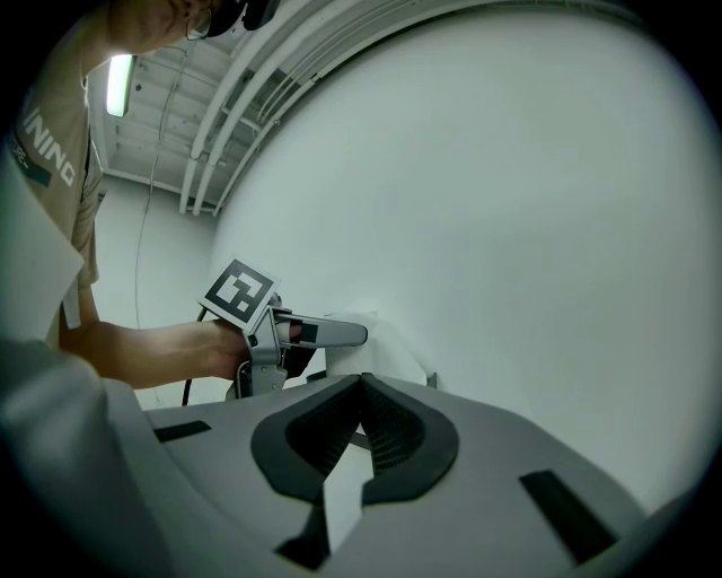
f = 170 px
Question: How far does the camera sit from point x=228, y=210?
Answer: ~129.9 centimeters.

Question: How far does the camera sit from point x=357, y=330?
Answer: ~19.9 centimeters.

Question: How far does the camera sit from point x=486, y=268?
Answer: ~19.5 centimeters.

